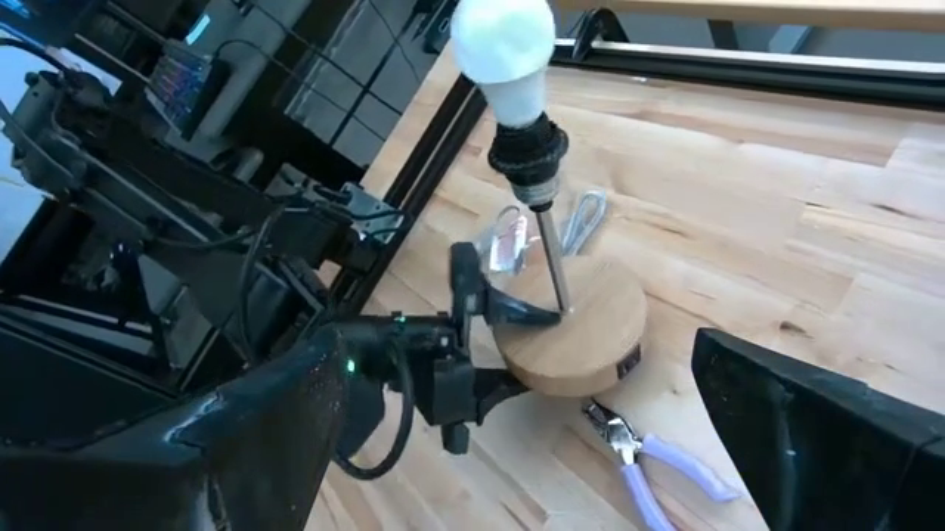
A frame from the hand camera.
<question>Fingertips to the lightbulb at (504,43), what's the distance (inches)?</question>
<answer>7.9 inches</answer>
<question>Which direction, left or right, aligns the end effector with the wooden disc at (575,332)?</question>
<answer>right</answer>
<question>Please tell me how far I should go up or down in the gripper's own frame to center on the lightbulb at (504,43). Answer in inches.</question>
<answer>up by 3.1 inches</answer>
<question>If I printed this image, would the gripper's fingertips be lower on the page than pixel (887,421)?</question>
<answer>no</answer>
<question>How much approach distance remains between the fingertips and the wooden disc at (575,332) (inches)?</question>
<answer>11.0 inches</answer>
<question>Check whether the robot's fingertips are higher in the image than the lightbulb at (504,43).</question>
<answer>no</answer>
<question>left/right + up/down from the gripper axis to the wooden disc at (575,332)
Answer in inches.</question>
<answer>right by 2.8 inches, down by 5.7 inches</answer>
